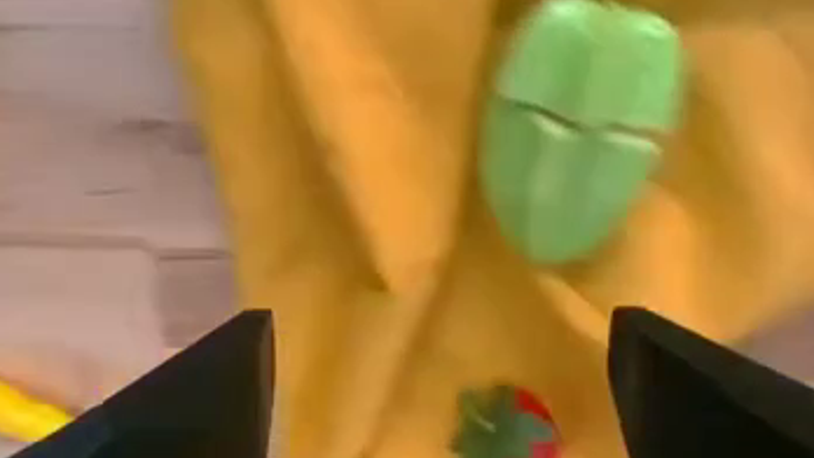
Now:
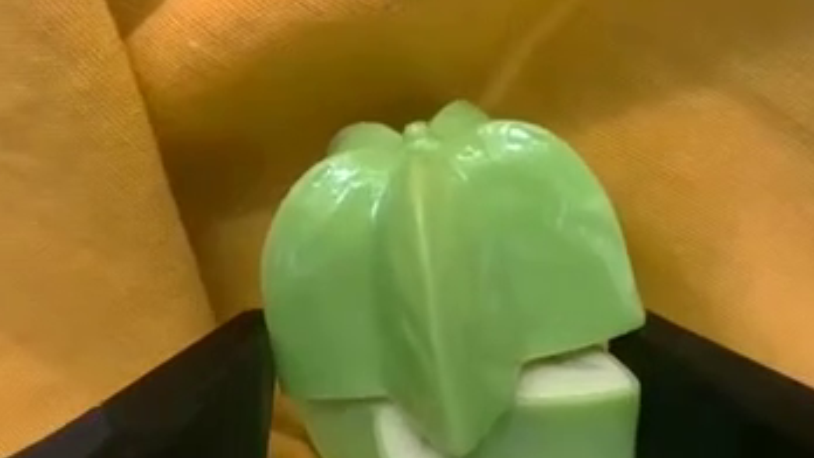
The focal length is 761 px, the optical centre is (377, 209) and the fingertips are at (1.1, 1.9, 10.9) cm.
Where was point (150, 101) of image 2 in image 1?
out of view
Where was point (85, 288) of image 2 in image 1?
[428, 27]
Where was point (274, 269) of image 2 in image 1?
[520, 40]
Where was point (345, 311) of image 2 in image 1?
[545, 68]
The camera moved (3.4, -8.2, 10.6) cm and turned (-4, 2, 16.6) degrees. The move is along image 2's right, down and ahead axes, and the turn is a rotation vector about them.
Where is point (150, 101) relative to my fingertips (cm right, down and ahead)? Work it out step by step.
Match in image 1: out of view, so can't triangulate
Depth by eye ≈ 10.5 cm
Right of the camera = (x − centre x) × depth ÷ focal length = (150 − 377) × 10.5 ÷ 761 = -3.1 cm
Down from the camera = (y − centre y) × depth ÷ focal length = (101 − 209) × 10.5 ÷ 761 = -1.5 cm
Offset = (right, down, depth) − fingertips = (-3.1, -1.5, 10.5) − (1.1, 1.9, 10.9) = (-4.2, -3.4, -0.4) cm
Between the fingers? no
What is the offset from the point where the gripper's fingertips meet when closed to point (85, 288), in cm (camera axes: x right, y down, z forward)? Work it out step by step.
Match in image 1: (428, 27)
Lens distortion: small
With the camera's turn undone = (428, 27) rotated by (4, -2, -16.6) degrees = (340, -33)
Disparity in y = -33 − 288 = -321 px
Pixels from centre = -33 − 209 = -242 px
Depth = (focal length × move down − pixels from centre × move ahead) ÷ disparity = (761 × (-8.2) − (-242) × 10.6) ÷ (-321) = (-6240.2 − (-2565.2)) ÷ (-321) = -3675 ÷ (-321) = 11.4 cm
Right of the camera = (x − centre x) × depth ÷ focal length = (85 − 377) × 11.4 ÷ 761 = -4.4 cm
Down from the camera = (y − centre y) × depth ÷ focal length = (288 − 209) × 11.4 ÷ 761 = 1.2 cm
Offset = (right, down, depth) − fingertips = (-4.4, 1.2, 11.4) − (1.1, 1.9, 10.9) = (-5.5, -0.7, 0.5) cm
Between the fingers? no
